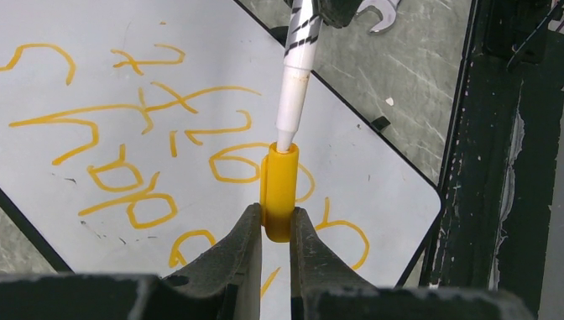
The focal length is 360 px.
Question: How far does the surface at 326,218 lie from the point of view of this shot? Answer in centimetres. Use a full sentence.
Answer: The surface at 326,218 has a depth from the camera of 29.8 centimetres.

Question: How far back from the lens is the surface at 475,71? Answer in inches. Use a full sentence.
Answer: The estimated depth of the surface at 475,71 from the camera is 16.7 inches.

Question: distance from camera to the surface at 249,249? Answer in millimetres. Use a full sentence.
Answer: The camera sees the surface at 249,249 at a depth of 99 millimetres.

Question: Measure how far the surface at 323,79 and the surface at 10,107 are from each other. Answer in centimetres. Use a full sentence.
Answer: Going straight from the surface at 323,79 to the surface at 10,107 covers 29.9 centimetres.

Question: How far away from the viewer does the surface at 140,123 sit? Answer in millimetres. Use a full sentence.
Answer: Measured from the camera, the surface at 140,123 is 283 millimetres away.

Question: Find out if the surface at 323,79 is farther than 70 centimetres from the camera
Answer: no

